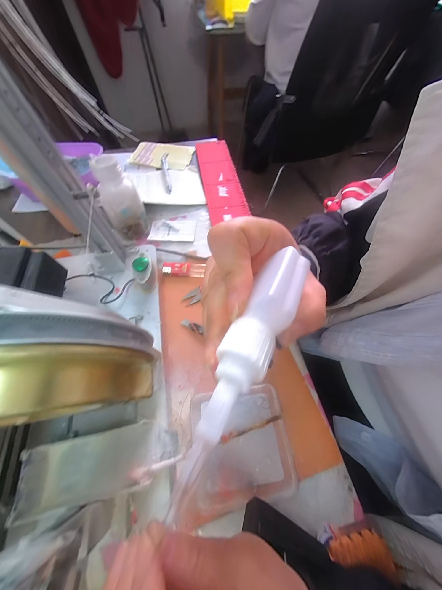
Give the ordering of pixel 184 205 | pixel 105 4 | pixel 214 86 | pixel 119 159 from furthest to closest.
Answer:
pixel 214 86 → pixel 105 4 → pixel 119 159 → pixel 184 205

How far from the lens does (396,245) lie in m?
0.15

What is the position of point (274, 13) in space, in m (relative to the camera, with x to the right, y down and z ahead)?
(0.189, -0.988, 0.675)

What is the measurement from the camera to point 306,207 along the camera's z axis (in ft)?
4.33

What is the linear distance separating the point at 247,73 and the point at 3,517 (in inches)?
74.83

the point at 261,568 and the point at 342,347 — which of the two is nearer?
the point at 261,568

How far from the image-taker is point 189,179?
0.45 meters

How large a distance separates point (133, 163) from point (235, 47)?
128.4cm

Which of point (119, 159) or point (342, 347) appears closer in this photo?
point (342, 347)

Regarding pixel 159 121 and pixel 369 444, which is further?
pixel 159 121

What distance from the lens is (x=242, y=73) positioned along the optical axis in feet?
3.95

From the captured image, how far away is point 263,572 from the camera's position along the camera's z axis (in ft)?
0.34

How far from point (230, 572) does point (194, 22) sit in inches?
73.37

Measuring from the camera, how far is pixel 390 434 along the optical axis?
0.27 metres

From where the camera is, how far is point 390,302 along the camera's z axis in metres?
0.19

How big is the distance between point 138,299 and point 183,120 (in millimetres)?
1854

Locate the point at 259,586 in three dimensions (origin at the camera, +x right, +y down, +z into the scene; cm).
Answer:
(2.0, 14.8, 9.8)

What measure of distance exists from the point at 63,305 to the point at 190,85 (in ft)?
6.08

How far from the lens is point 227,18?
82.5 cm

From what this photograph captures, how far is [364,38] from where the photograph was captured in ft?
2.31

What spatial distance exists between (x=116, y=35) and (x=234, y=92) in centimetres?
70.6

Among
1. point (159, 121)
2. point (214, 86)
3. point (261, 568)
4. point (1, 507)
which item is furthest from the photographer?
point (159, 121)

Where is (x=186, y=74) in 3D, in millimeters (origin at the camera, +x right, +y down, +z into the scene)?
(-223, -1411, 1233)
